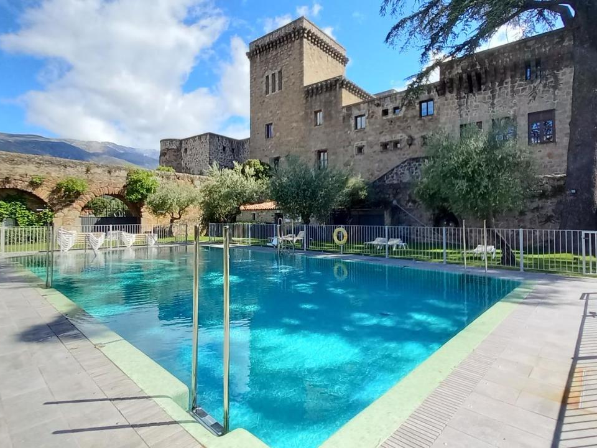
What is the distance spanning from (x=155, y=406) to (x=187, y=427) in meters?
0.43

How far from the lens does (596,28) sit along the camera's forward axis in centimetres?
1162

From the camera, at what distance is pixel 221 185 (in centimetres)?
2106

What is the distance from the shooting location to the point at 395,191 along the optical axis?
1892cm

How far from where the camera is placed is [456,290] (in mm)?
7885

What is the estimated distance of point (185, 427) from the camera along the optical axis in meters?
2.55

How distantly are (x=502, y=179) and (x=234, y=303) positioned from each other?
8.73 m

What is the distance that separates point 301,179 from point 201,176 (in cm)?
1230

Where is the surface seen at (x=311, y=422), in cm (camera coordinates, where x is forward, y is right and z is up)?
(318, 12, -180)

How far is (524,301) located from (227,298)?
18.4 feet

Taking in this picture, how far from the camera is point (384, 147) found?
952 inches

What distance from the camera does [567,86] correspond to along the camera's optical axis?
17215mm

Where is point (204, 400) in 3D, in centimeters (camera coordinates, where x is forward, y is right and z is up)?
(356, -94, -177)

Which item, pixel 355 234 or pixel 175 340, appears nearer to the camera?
pixel 175 340

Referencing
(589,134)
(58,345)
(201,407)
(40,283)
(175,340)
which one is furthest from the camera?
(589,134)

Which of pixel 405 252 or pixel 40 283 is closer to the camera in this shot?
pixel 40 283

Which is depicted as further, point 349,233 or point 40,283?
point 349,233

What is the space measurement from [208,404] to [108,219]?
2324cm

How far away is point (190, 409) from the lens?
9.42 ft

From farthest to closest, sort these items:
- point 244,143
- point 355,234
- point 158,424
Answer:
1. point 244,143
2. point 355,234
3. point 158,424

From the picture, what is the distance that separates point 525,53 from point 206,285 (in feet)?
66.6

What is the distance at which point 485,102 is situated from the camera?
1996 centimetres

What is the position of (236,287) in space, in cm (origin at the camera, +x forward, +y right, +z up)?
(894, -158, -161)
